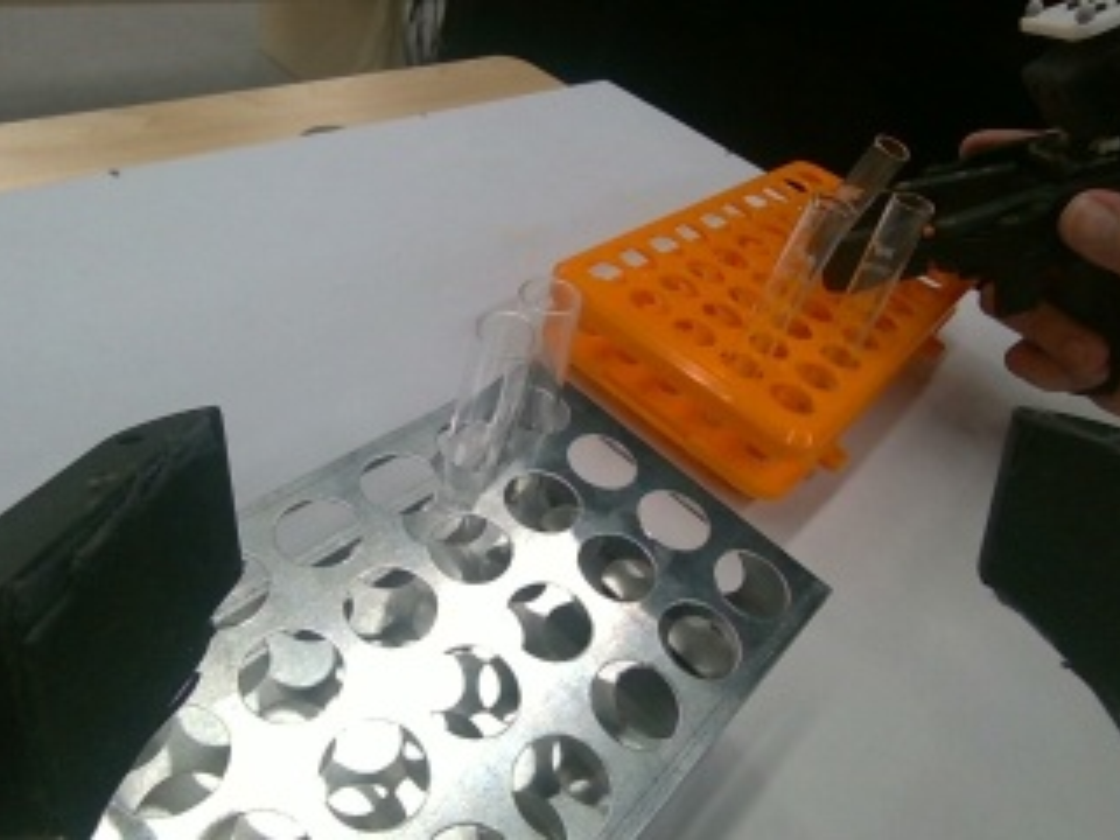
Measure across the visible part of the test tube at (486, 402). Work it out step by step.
True size ~ 4.7 cm
Opposite edges: (453, 507), (515, 313)
Size in pixels = sqrt((515 - 453)**2 + (507 - 313)**2) = 204 px
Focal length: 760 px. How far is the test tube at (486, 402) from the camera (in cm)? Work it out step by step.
Depth = focal length * true size / size in pixels = 760 * 4.7 / 204 = 17.5 cm
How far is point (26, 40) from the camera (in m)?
1.771
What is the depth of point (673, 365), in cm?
28.0
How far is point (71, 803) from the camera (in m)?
0.064
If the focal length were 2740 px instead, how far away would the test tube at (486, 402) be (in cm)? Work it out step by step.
Depth = focal length * true size / size in pixels = 2740 * 4.7 / 204 = 63.1 cm
